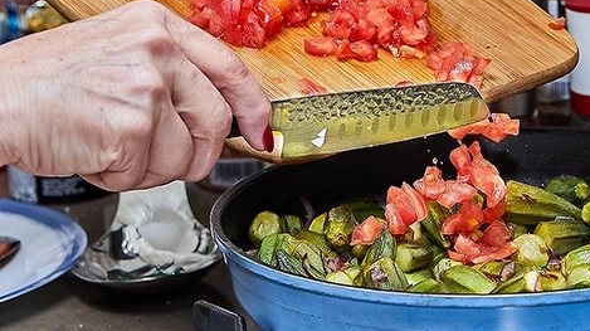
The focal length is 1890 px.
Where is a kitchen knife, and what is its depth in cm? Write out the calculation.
Position in the image: (370, 117)
Edges: (229, 135), (483, 102)
Span in the image = sqrt((483 - 229)^2 + (135 - 102)^2) = 256 px
Real span: about 15.0 cm
Depth = focal length * real span / span in the image = 1890 * 15.0 / 256 = 110.7 cm
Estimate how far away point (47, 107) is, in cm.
102.2
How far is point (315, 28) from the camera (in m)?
1.253
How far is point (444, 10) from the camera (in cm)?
128.1
